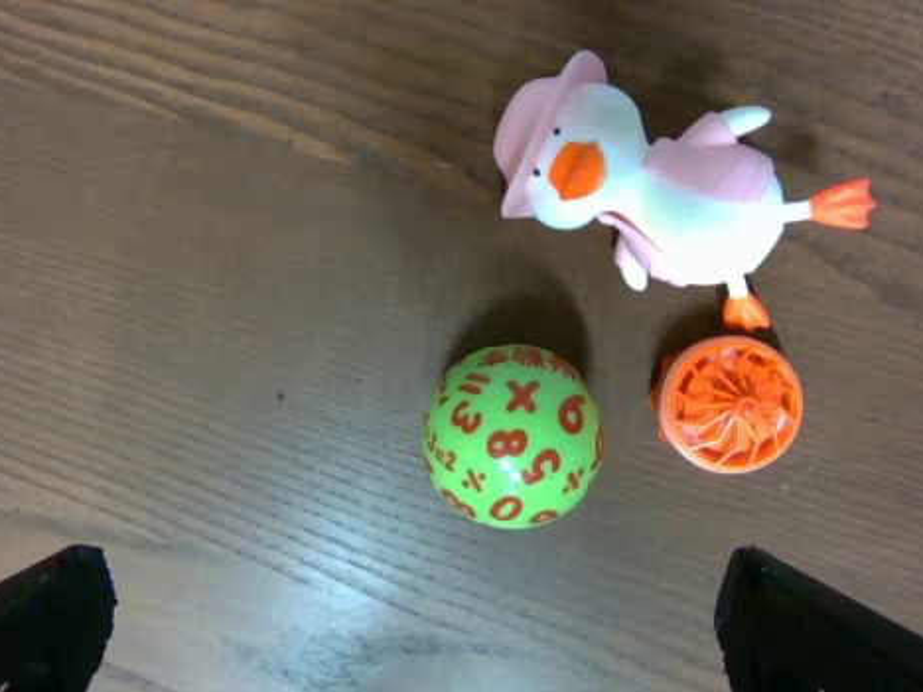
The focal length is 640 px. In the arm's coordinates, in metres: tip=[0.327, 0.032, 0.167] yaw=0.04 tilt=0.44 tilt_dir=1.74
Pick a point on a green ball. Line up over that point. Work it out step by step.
Green ball: pixel (513, 430)
Where the gripper would land: (423, 446)
Gap right in the image ≈ 0.029 m
Gap up in the image ≈ 0.008 m
Image right, in the arm's axes = (cos(yaw), sin(yaw)) = (cos(0.04), sin(0.04)) = (0.999, 0.040)
Image up, in the arm's axes = (-sin(yaw), cos(yaw)) = (-0.040, 0.999)
Move = gap right * image right + gap up * image up = 0.029 * (0.999, 0.040) + 0.008 * (-0.040, 0.999) = (0.029, 0.009) m
Target = tip + move = (0.327, 0.032) + (0.029, 0.009) = (0.356, 0.041) m
Length of the move = sqrt(0.029^2 + 0.009^2) = 0.030 m
Lined up already (within 0.02 m)? 0.030 >= 0.02, so no
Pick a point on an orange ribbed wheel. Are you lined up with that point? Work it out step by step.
Orange ribbed wheel: pixel (728, 391)
Where the gripper would land: (423, 446)
Gap right in the image ≈ 0.113 m
Gap up in the image ≈ 0.020 m
Image right, in the arm's axes = (cos(yaw), sin(yaw)) = (cos(0.04), sin(0.04)) = (0.999, 0.040)
Image up, in the arm's axes = (-sin(yaw), cos(yaw)) = (-0.040, 0.999)
Move = gap right * image right + gap up * image up = 0.113 * (0.999, 0.040) + 0.020 * (-0.040, 0.999) = (0.112, 0.025) m
Target = tip + move = (0.327, 0.032) + (0.112, 0.025) = (0.439, 0.057) m
Length of the move = sqrt(0.112^2 + 0.025^2) = 0.115 m
Lined up (within 0.02 m)? 0.115 >= 0.02, so no
